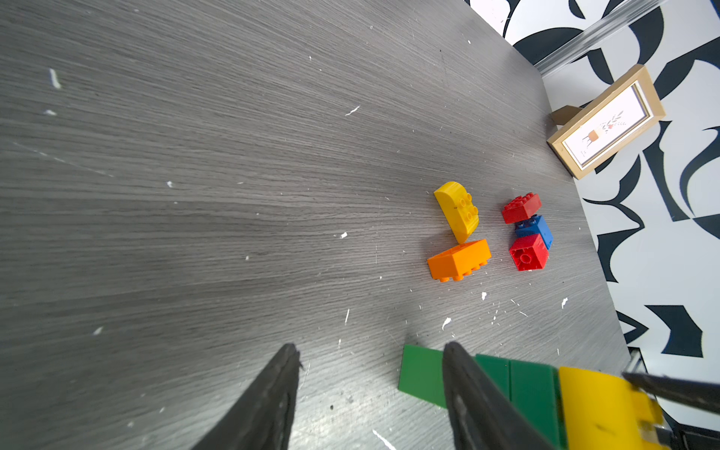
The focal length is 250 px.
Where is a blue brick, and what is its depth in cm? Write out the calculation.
Position in the image: (531, 227)
Edge pixels: (519, 222), (552, 235)
Size in pixels = sqrt((552 - 519)^2 + (235 - 222)^2) = 35 px
Real size: about 5.2 cm
Depth = focal length * real size / size in pixels = 250 * 5.2 / 35 = 37.1 cm
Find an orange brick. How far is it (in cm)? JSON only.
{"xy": [461, 260], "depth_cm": 23.0}
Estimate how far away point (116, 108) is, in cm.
13.8
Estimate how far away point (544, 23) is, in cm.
63.5
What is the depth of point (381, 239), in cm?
22.4
